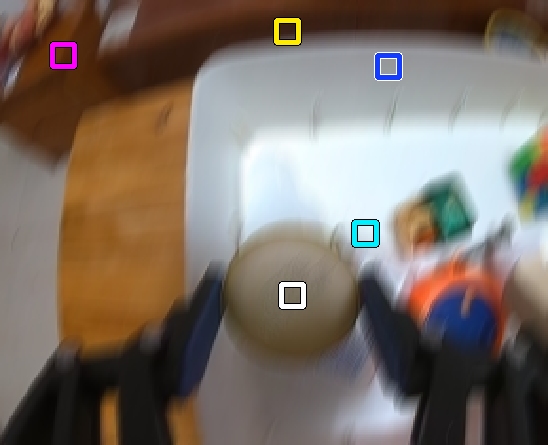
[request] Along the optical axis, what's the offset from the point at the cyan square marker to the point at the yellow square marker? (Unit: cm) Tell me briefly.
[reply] 56.4 cm more distance.
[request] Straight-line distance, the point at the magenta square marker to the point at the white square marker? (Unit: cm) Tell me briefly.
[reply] I get 92.8 cm.
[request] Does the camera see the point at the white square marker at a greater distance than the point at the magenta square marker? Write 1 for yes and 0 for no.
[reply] 0
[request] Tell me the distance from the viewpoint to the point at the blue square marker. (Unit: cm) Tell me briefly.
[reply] That's 15.9 cm.
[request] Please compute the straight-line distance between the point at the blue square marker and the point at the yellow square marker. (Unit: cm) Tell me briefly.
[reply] Somewhere around 76.3 cm.
